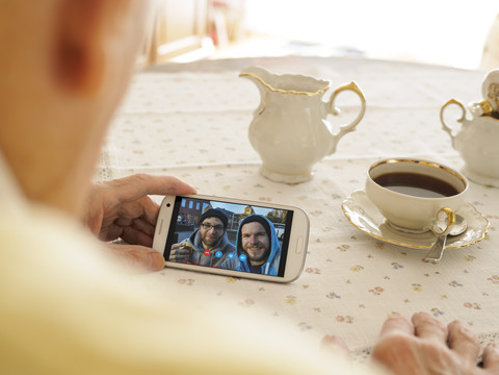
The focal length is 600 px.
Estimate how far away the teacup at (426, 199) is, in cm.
86.9
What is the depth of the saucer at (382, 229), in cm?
86.7
